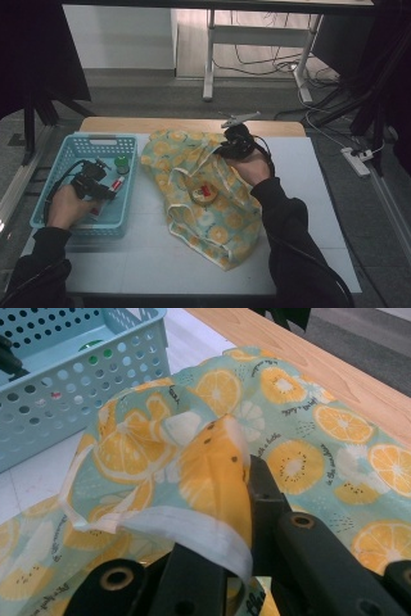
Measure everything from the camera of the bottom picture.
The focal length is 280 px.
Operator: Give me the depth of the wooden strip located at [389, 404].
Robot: The camera is 30.7 cm from the wooden strip located at [389, 404].
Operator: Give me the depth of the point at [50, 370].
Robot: The camera is 23.6 cm from the point at [50, 370].
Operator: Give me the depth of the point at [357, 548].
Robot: The camera is 20.3 cm from the point at [357, 548].
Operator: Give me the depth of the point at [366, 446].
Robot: The camera is 22.5 cm from the point at [366, 446].
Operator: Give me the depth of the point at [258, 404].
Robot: The camera is 25.9 cm from the point at [258, 404].
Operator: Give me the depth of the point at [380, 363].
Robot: The camera is 127.0 cm from the point at [380, 363].
